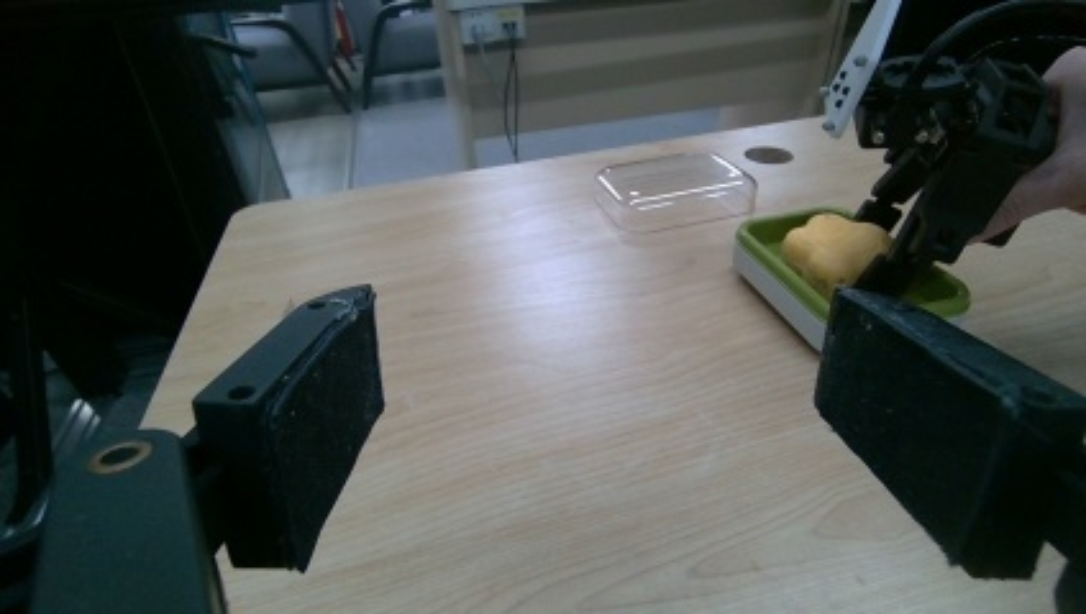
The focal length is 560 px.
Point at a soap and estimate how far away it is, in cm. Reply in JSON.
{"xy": [836, 249], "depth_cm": 33.3}
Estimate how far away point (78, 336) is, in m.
1.20
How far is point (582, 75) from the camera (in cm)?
143.6
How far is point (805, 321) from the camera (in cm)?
32.2
